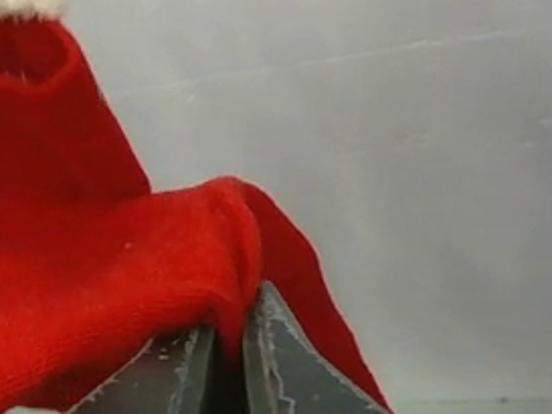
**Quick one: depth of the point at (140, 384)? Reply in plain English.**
From the viewpoint of this photo, the point at (140, 384) is 0.10 m away.

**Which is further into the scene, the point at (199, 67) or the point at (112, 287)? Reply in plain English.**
Of the point at (199, 67) and the point at (112, 287), the more distant from the viewpoint is the point at (199, 67).

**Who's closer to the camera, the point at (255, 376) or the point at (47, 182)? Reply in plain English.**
Looking at the point at (255, 376) and the point at (47, 182), the camera sits closer to the point at (255, 376).

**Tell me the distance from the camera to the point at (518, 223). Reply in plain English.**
The point at (518, 223) sits 0.43 m from the camera.

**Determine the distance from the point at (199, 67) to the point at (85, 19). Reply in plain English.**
The distance separating the point at (199, 67) and the point at (85, 19) is roughly 0.06 m.

